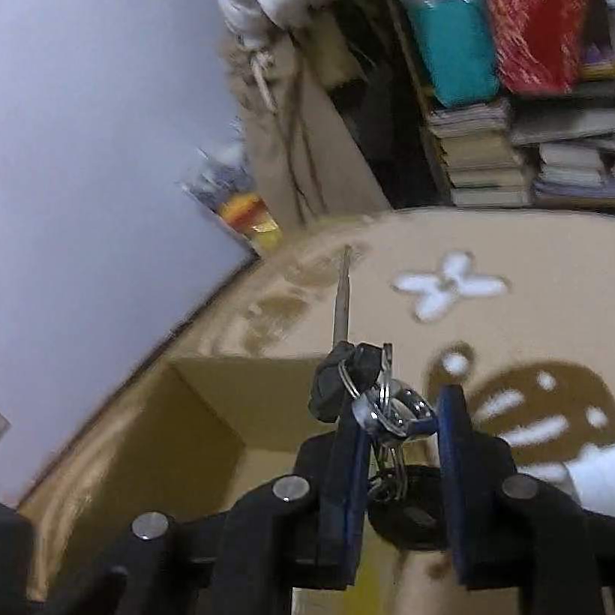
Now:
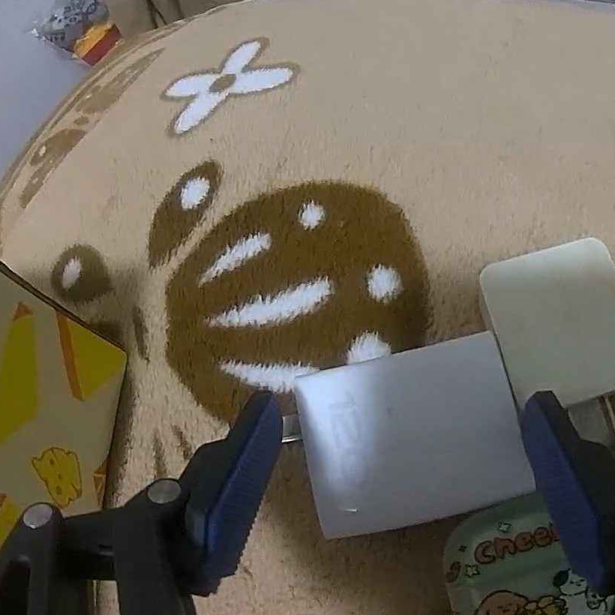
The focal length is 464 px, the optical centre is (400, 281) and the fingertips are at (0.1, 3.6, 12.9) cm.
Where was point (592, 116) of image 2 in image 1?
out of view
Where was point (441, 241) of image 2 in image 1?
out of view
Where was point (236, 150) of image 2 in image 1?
[480, 337]
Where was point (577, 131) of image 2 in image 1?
out of view
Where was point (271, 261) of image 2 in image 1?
[524, 407]
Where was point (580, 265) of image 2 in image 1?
out of view
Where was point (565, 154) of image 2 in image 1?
out of view
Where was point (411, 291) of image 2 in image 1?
[612, 419]
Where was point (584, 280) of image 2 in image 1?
out of view
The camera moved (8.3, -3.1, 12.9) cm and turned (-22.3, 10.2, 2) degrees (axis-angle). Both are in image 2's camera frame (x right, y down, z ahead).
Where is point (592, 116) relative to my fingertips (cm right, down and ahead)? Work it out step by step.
In image 1: out of view, so can't triangulate
Depth by eye ≈ 19.7 cm
Right of the camera ≈ 9.1 cm
Down from the camera ≈ -7.8 cm
Offset = (right, down, depth) - fingertips = (9.1, -7.8, 19.7) - (0.1, 3.6, 12.9) = (9.0, -11.4, 6.8) cm
Is that point where the fingertips would close? no
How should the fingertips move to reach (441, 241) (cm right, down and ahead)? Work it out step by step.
In image 1: out of view, so can't triangulate
Depth by eye ≈ 17.7 cm
Right of the camera = (x - centre x) · depth / focal length = (441 - 400) · 17.7 / 464 = 1.6 cm
Down from the camera = (y - centre y) · depth / focal length = (241 - 281) · 17.7 / 464 = -1.5 cm
Offset = (right, down, depth) - fingertips = (1.6, -1.5, 17.7) - (0.1, 3.6, 12.9) = (1.5, -5.1, 4.8) cm
Is that point where the fingertips would close? no
